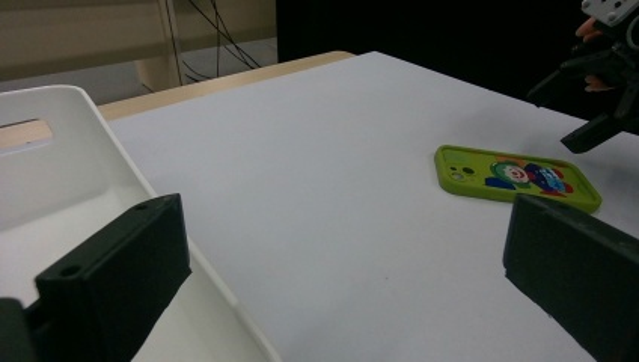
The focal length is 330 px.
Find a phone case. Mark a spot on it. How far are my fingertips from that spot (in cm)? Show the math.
Where the fingertips would meet: pixel (346, 203), depth ≈ 11.4 cm
Phone case: pixel (483, 174), depth ≈ 34.4 cm
Forward = object depth - fingertip depth = 34.4 - 11.4 = 23.0 cm
Right of the fingertips ≈ 16.4 cm
Down from the fingertips ≈ -1.5 cm
Distance = √(forward² + right² + down²) = √(23.0² + 16.4² + (-1.5)²) = 28.3 cm
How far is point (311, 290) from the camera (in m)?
0.228
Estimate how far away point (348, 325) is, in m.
0.210
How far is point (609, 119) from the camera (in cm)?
29.0
